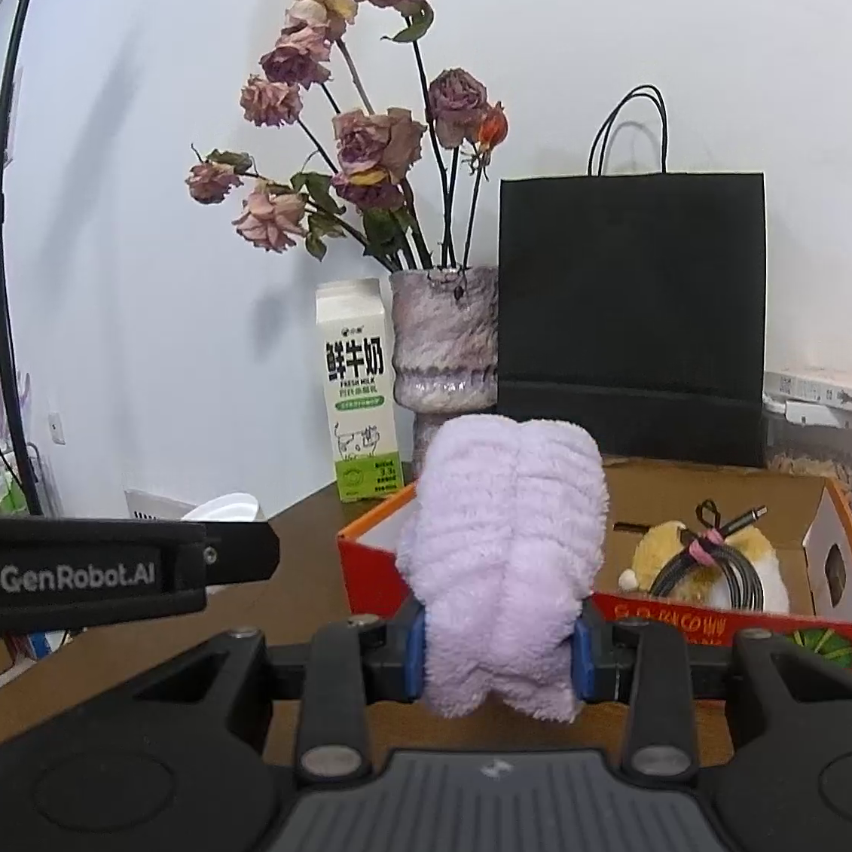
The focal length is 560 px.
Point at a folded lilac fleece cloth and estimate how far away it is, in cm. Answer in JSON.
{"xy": [509, 562], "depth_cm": 12.0}
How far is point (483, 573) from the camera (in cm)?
11.8
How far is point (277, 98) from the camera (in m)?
0.448
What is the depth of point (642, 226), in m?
0.448
